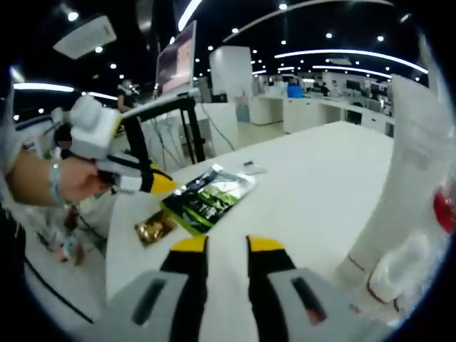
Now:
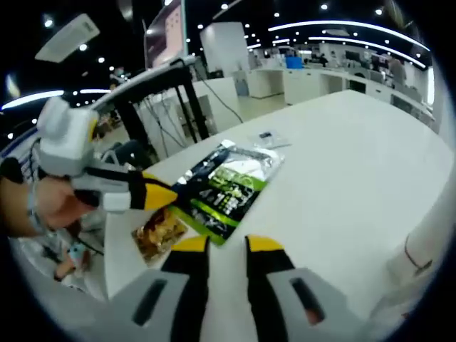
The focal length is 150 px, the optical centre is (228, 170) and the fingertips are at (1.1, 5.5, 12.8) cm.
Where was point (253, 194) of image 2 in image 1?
[228, 207]
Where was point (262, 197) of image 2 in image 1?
[234, 210]
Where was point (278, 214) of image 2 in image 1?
[244, 221]
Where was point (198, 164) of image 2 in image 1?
[192, 181]
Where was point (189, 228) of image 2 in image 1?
[180, 226]
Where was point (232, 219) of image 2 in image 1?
[209, 222]
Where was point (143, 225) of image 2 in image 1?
[144, 221]
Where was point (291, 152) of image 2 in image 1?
[266, 178]
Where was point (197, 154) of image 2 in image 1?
[191, 173]
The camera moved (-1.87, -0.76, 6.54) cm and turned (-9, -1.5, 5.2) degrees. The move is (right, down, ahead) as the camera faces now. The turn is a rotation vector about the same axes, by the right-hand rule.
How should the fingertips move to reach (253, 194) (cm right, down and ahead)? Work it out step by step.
Same point in image 1: (228, 207)
Lens distortion: small
Corrected for the turn = (228, 207) rotated by (9, 1.5, -5.2) degrees = (234, 182)
Parallax in x = 234 - 253 = -19 px
Pixels from centre = 234 - 228 = 6 px
Depth = (focal length * move right - pixels from centre * move ahead) / parallax = (150 * (-1.87) - 6 * 6.54) / (-19) = (-280.5 - 39.24) / (-19) = -319.74 / (-19) = 16.8 cm
Right of the camera ≈ 2.9 cm
Down from the camera ≈ 2.8 cm
From the fingertips = (right, down, depth) - fingertips = (2.9, 2.8, 16.8) - (1.1, 5.5, 12.8) = (1.8, -2.7, 4.0) cm
Would the fingertips close on that exact spot? no
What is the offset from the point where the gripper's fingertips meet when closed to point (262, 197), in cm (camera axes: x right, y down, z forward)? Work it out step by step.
Same point in image 1: (234, 210)
Lens distortion: small
Corrected for the turn = (234, 210) rotated by (9, 1.5, -5.2) degrees = (240, 185)
Parallax in x = 240 - 262 = -22 px
Pixels from centre = 240 - 228 = 12 px
Depth = (focal length * move right - pixels from centre * move ahead) / parallax = (150 * (-1.87) - 12 * 6.54) / (-22) = (-280.5 - 78.48) / (-22) = -358.98 / (-22) = 16.3 cm
Right of the camera ≈ 3.8 cm
Down from the camera ≈ 3.1 cm
From the fingertips = (right, down, depth) - fingertips = (3.8, 3.1, 16.3) - (1.1, 5.5, 12.8) = (2.7, -2.4, 3.5) cm
Would the fingertips close on that exact spot? no
